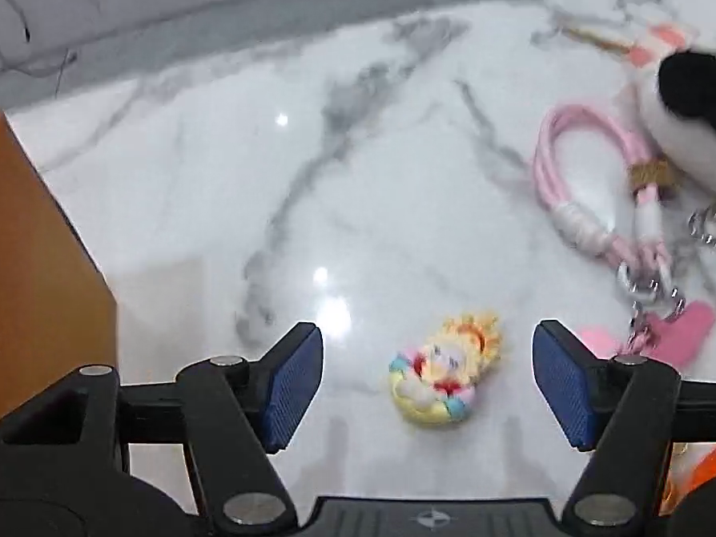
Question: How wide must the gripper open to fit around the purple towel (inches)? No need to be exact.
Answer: no purple towel in this image

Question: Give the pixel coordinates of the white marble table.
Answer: x=285, y=211

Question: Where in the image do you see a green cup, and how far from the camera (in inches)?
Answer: no green cup in this image

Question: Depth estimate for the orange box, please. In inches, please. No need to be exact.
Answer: 7

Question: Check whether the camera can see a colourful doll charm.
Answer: yes

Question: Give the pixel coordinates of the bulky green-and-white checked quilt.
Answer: not in frame

